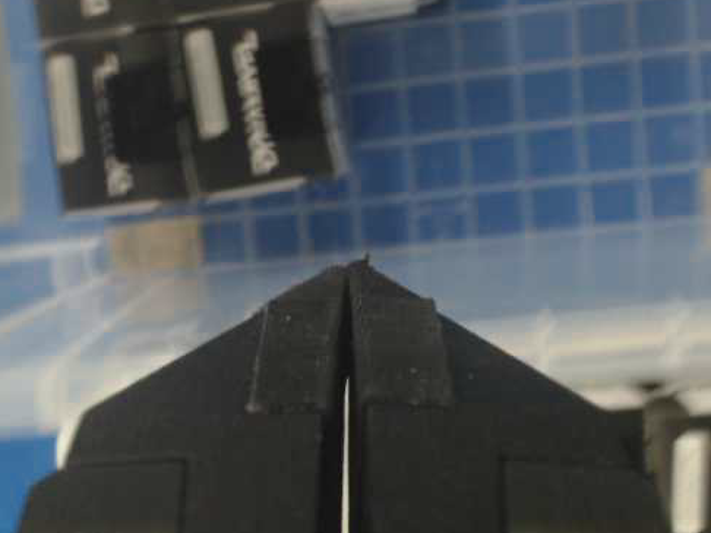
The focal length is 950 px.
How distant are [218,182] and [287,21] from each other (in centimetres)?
5.9

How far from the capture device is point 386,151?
0.378 meters

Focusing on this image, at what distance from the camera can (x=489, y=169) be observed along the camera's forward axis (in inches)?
14.88

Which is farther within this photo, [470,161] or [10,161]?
[470,161]

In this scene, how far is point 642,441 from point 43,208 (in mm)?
225

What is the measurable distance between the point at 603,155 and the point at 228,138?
0.149 metres

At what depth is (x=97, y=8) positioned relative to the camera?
0.320 m

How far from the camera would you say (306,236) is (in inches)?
15.07

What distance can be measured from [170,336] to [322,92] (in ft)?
0.332

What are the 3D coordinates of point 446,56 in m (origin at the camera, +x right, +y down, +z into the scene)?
(0.036, -0.082, 0.374)

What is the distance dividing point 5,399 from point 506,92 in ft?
0.746

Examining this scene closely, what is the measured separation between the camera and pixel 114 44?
0.321m

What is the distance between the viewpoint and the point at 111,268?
0.385m

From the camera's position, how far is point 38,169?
0.325 metres

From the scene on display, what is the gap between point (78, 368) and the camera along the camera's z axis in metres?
0.235

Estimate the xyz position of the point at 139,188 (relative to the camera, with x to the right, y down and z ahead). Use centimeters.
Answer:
(-7.5, -2.7, 32.6)

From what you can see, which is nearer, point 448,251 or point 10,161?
point 10,161

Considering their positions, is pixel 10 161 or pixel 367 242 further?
pixel 367 242

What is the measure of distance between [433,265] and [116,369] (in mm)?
158

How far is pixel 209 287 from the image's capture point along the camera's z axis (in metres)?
0.363

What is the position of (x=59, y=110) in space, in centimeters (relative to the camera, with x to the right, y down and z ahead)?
(-10.2, -5.4, 32.3)
